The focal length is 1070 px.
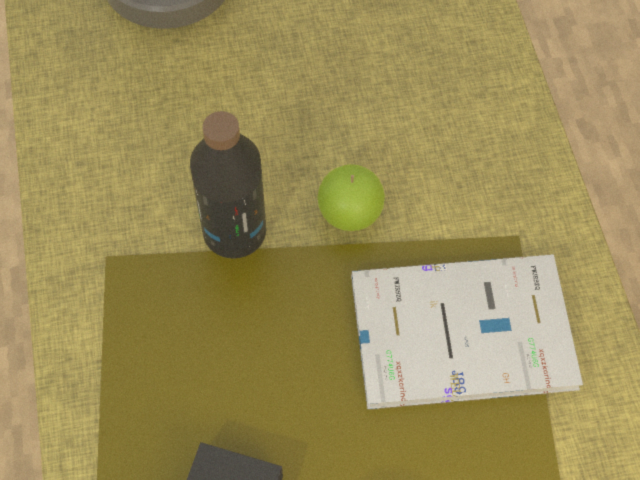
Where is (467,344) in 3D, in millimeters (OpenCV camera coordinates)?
(133, 94, 962)

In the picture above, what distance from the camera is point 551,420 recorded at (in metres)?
0.94

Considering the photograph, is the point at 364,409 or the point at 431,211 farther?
the point at 431,211

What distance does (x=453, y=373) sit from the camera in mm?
949

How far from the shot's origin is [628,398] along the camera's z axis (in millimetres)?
956

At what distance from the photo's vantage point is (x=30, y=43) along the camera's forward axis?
1141 mm

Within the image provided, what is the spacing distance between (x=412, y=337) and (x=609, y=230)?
1010 mm

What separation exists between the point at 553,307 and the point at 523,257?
0.186 feet

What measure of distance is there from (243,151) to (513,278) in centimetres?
28.4

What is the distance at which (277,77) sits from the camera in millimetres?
1122

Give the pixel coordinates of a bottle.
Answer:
(228, 188)

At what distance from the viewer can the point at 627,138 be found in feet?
6.46

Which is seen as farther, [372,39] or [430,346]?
[372,39]

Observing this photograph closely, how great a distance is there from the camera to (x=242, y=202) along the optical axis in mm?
932

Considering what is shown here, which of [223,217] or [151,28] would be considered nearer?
[223,217]

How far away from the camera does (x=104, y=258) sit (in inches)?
40.12

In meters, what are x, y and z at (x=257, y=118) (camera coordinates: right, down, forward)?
(-0.064, -0.125, 1.097)

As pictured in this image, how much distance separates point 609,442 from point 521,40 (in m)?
0.45
